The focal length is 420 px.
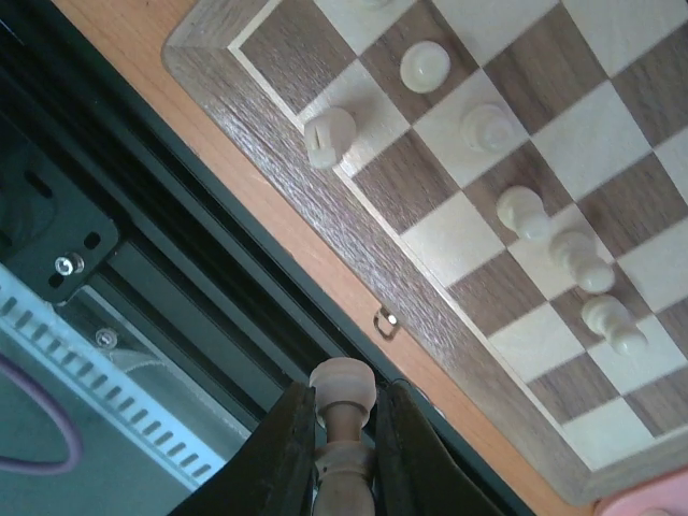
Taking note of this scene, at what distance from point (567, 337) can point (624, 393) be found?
41 mm

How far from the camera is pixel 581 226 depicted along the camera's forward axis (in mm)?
161

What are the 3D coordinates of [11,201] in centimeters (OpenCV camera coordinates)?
(-16.4, -2.7, 20.5)

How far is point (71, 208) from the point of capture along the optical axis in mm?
202

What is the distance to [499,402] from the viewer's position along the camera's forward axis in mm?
196

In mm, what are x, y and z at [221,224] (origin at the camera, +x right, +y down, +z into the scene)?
(-66, -18, 228)

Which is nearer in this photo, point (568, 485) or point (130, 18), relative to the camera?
point (130, 18)

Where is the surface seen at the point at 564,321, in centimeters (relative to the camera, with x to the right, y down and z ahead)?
(9.3, 2.7, 17.7)

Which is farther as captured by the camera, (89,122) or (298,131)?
(89,122)

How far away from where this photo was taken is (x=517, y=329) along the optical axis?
0.18m

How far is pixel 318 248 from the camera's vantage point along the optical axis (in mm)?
199

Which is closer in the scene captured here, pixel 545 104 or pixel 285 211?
pixel 545 104

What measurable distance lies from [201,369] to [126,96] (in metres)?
0.15

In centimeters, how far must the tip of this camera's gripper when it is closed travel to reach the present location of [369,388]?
0.9

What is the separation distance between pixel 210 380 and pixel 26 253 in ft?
0.38

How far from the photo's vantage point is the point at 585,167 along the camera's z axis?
15.2 cm

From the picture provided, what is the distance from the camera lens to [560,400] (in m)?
0.19

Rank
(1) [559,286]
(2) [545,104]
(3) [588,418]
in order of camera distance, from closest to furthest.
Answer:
(2) [545,104]
(1) [559,286]
(3) [588,418]

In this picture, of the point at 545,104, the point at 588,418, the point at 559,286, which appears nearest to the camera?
the point at 545,104

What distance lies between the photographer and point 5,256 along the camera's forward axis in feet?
0.71

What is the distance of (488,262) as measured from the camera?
17.1cm

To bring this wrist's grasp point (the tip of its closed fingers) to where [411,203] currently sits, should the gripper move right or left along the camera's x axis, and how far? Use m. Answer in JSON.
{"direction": "right", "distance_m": 0.025}

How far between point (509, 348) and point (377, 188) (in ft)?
0.30

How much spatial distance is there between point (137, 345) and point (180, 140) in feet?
0.38

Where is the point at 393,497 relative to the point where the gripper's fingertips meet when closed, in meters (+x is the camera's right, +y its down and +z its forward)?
(0.006, -0.001, -0.038)

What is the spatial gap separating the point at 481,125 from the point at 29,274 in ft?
0.77

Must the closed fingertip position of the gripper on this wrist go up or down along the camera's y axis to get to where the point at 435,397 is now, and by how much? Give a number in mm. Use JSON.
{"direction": "down", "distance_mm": 41}
